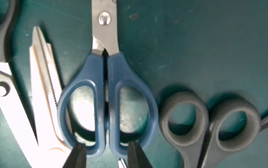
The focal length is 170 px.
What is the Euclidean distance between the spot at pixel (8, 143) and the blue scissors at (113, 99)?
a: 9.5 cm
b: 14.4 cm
a
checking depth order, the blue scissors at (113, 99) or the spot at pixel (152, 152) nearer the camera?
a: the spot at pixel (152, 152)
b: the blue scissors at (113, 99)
b
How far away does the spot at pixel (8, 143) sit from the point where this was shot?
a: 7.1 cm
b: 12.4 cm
b
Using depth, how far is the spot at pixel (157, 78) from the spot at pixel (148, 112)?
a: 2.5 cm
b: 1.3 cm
a
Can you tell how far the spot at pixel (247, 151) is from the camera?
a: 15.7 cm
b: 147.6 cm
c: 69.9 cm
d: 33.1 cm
a
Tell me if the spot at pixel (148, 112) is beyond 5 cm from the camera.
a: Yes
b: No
a
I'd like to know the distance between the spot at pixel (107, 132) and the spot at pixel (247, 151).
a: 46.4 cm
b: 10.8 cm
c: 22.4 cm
b
